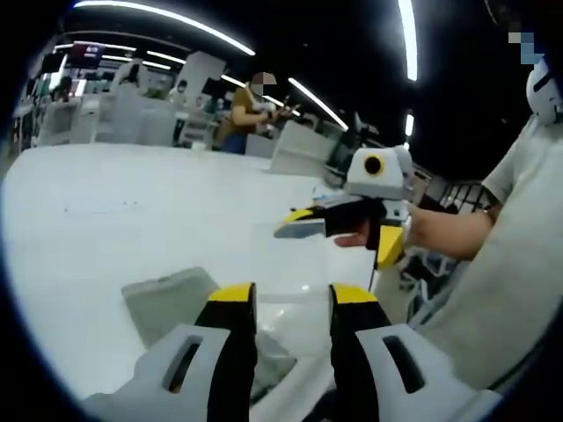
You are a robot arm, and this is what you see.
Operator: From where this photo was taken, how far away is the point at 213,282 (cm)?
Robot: 28.9 centimetres.
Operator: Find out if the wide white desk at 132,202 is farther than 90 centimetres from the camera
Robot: No.
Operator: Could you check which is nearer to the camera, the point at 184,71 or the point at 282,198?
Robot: The point at 282,198.
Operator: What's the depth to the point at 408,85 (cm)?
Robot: 241.1 centimetres.
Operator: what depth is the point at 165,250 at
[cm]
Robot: 32.5 centimetres.
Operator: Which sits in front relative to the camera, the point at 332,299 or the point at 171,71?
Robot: The point at 332,299.
